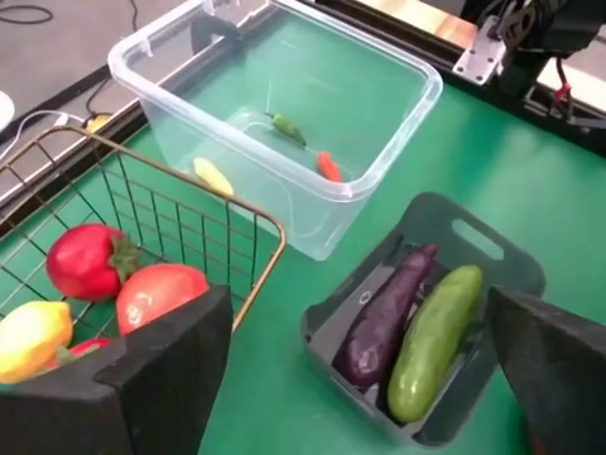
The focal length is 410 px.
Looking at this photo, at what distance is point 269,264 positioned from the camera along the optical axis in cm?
28.6

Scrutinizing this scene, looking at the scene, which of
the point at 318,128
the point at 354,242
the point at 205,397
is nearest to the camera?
the point at 205,397

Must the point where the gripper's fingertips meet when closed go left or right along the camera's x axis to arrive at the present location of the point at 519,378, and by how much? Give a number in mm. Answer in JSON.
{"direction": "right", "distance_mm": 33}

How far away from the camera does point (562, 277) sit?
439 mm

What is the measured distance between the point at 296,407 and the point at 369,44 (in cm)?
34.3

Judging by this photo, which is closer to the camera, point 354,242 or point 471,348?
point 471,348

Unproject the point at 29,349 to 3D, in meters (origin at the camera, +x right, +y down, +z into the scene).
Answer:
(-0.212, 0.095, 0.325)

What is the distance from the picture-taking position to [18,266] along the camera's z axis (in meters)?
0.406

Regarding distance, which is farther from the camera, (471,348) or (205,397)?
(471,348)

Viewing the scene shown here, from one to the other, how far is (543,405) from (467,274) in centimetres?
32.1

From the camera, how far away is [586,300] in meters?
0.426

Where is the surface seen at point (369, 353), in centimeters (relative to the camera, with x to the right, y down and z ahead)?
(5.6, 10.5, 33.8)

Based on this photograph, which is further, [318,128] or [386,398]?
[318,128]

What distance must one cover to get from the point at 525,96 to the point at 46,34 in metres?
2.140

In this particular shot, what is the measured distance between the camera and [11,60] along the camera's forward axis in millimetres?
1824

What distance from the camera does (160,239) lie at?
16.75 inches

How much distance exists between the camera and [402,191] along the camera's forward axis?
489mm

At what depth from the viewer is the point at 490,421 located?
35.5 cm

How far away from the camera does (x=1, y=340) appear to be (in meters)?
0.324

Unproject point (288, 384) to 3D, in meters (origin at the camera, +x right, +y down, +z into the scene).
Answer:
(-0.013, 0.140, 0.363)

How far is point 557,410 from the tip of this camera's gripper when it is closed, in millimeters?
49

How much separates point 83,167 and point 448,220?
1.303 feet

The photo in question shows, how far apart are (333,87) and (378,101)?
54mm

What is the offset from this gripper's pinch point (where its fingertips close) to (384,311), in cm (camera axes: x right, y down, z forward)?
(5.7, 5.5, 25.4)

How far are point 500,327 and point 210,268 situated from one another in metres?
0.350

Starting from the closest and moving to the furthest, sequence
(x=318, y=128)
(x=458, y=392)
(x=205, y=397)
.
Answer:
1. (x=205, y=397)
2. (x=458, y=392)
3. (x=318, y=128)

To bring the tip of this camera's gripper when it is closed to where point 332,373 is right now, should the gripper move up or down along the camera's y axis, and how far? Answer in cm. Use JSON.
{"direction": "down", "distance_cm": 8.9}
